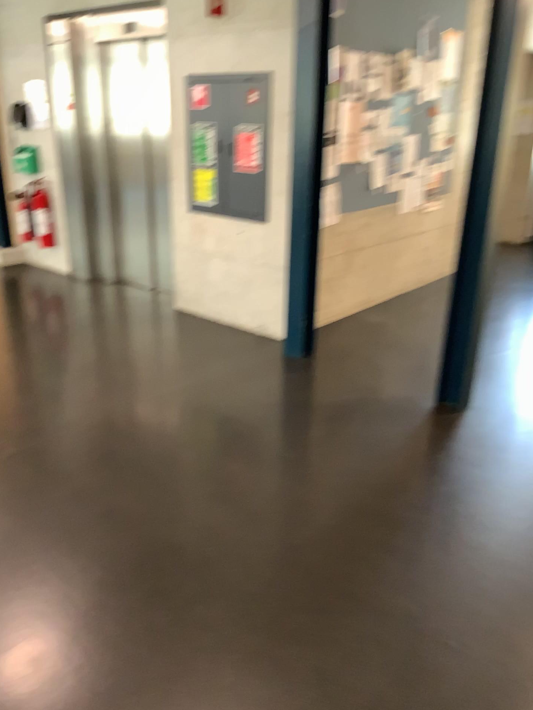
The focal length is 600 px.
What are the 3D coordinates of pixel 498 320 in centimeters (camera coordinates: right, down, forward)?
(190, -28, 490)

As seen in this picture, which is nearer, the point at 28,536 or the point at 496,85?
the point at 28,536

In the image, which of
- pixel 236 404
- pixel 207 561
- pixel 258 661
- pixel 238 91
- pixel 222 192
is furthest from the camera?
pixel 222 192

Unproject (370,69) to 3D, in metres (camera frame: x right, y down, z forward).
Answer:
(0.75, -2.08, 4.33)

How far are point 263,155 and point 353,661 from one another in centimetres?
322

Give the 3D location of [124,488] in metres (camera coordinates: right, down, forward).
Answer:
(-0.62, 0.58, 2.61)

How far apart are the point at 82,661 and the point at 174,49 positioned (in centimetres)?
410

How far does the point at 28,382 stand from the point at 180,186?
2011 mm

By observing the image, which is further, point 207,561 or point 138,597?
point 207,561

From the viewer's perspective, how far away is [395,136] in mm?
4925

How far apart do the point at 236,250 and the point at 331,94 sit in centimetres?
127

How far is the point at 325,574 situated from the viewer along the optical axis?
84.8 inches

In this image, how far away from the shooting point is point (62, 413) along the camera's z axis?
128 inches

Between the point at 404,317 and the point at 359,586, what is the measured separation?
312 centimetres

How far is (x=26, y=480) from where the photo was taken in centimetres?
264

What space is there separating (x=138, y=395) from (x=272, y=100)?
211cm

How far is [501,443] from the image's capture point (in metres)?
3.05

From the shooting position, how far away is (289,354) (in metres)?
4.02

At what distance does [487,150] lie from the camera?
9.84 feet

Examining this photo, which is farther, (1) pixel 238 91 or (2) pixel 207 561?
(1) pixel 238 91

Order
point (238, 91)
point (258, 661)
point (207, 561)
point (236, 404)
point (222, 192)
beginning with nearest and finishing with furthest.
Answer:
point (258, 661) < point (207, 561) < point (236, 404) < point (238, 91) < point (222, 192)

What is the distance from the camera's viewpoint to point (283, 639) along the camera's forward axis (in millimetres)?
1884

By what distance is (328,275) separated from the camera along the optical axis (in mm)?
4574
